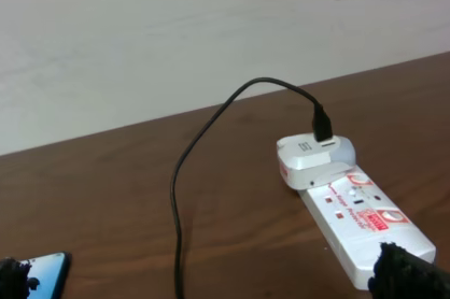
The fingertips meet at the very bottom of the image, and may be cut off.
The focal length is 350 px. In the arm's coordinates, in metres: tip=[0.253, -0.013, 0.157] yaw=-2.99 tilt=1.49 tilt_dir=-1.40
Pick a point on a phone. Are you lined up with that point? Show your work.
Phone: pixel (47, 266)
Where the gripper would land if it went straight down: below the image
Gap right in the image: about -0.183 m
Gap up in the image: about 0.186 m
Image right, in the arm's axes = (cos(yaw), sin(yaw)) = (cos(-2.99), sin(-2.99)) = (-0.989, -0.151)
Image up, in the arm's axes = (-sin(yaw), cos(yaw)) = (0.151, -0.989)
Move = gap right * image right + gap up * image up = -0.183 * (-0.989, -0.151) + 0.186 * (0.151, -0.989) = (0.209, -0.156) m
New position = tip + move = (0.253, -0.013) + (0.209, -0.156) = (0.462, -0.169) m
Length of the move = sqrt(0.209^2 + (-0.156)^2) = 0.261 m
Lined up (within 0.02 m)? 0.261 >= 0.02, so no
